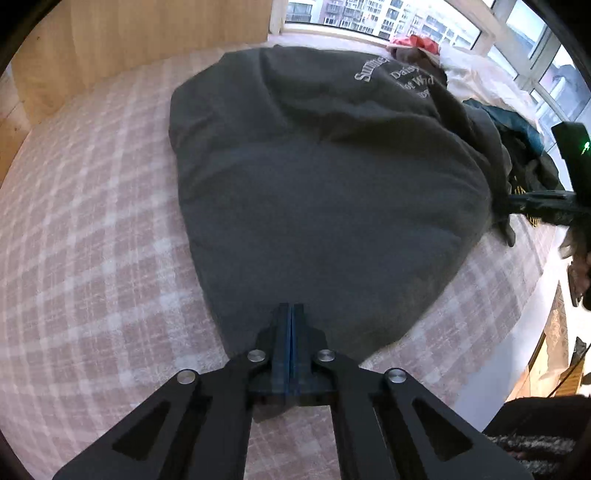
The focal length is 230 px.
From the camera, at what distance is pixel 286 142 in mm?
169

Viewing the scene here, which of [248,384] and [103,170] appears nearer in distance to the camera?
[248,384]

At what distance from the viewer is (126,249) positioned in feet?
0.467

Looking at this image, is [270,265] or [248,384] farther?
[270,265]

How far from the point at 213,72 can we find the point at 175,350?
0.884 ft

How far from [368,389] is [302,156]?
0.158 meters

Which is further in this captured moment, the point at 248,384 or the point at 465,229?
the point at 465,229

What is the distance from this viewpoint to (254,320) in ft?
0.413

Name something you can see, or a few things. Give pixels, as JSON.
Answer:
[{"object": "pink checked bed cover", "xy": [92, 221]}, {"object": "wooden panel", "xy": [147, 33]}]

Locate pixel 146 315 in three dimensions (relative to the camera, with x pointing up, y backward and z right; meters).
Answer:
(-0.045, -0.128, -0.099)

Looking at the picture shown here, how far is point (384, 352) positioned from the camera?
135mm

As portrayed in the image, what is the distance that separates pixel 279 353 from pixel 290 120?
176mm

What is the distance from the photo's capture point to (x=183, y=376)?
0.061 metres

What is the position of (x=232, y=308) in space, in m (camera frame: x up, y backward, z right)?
(-0.035, -0.129, -0.035)

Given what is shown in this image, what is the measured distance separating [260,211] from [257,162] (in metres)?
0.040

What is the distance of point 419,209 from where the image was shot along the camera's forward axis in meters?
0.156

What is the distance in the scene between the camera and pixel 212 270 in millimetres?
138

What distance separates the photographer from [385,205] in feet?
0.515
